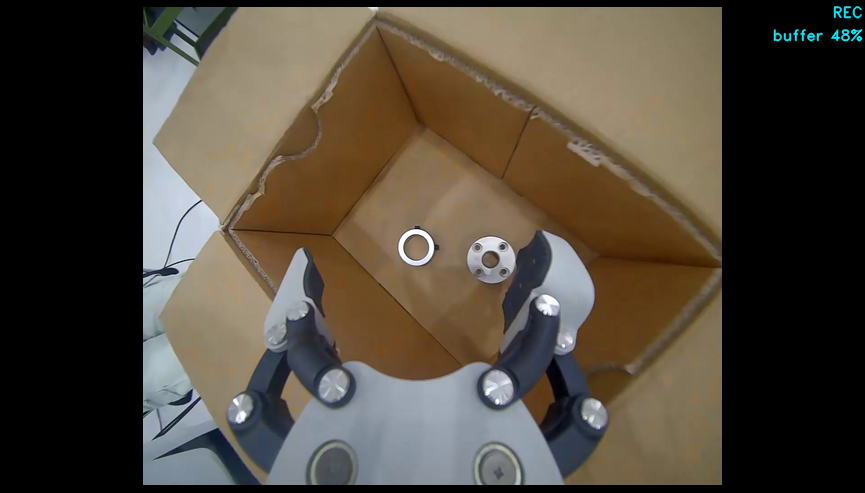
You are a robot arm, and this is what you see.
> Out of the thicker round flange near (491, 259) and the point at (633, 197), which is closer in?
the point at (633, 197)
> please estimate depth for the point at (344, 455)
0.044 meters
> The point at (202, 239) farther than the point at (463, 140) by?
0.902 meters
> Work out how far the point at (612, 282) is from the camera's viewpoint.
0.186 meters
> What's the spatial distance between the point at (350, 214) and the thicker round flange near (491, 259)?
0.214 meters
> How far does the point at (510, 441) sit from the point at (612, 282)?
0.207 meters
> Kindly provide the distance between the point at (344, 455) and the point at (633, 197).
0.186 meters
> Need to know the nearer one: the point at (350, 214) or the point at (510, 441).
the point at (510, 441)
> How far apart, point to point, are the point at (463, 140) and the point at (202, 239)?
1.597 meters
